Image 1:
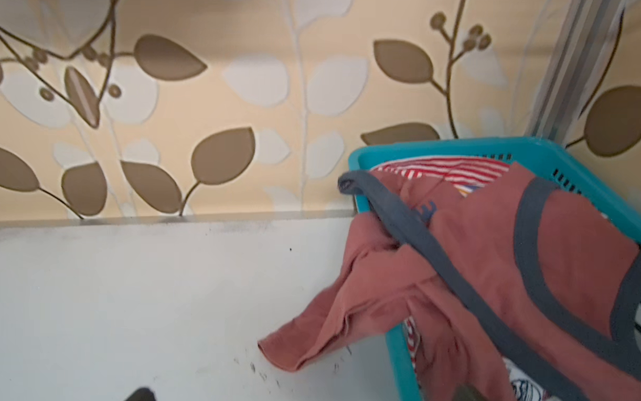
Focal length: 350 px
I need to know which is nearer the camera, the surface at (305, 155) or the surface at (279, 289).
the surface at (279, 289)
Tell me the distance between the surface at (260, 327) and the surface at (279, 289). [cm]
approx. 5.2 cm
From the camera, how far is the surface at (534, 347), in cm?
approx. 26.6 cm
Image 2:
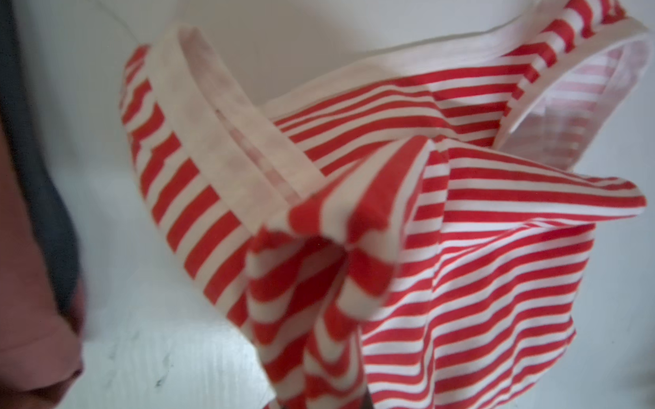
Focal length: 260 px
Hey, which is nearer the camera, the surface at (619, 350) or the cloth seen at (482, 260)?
the cloth seen at (482, 260)
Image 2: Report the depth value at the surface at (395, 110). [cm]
approx. 13.0 cm
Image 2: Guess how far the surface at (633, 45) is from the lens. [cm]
approx. 14.4 cm
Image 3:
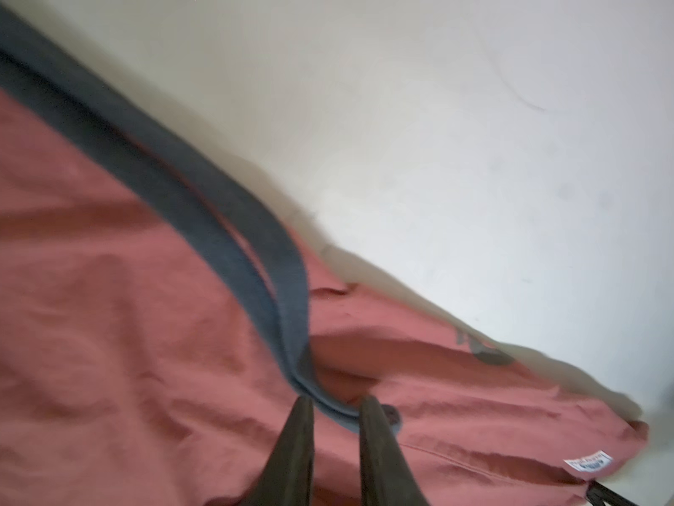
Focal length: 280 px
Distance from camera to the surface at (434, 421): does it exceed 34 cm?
no
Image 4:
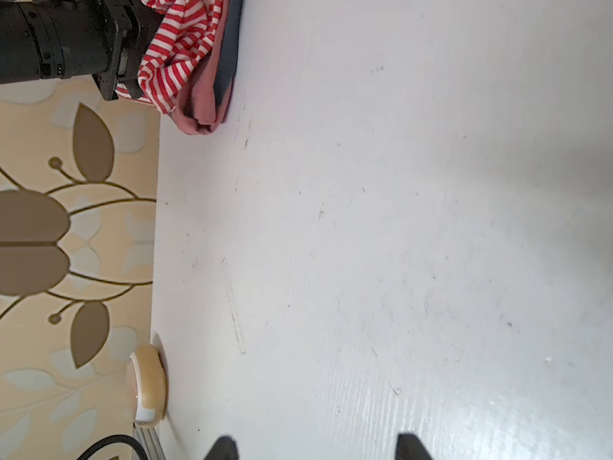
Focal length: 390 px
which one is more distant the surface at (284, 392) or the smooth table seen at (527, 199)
the surface at (284, 392)
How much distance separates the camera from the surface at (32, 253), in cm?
approx. 60.7 cm
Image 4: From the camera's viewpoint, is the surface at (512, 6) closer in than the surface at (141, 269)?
yes
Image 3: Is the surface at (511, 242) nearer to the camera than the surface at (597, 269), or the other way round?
the surface at (511, 242)
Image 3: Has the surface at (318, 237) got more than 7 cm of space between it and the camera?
yes
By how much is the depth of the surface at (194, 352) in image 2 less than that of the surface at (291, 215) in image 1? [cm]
38.4 cm
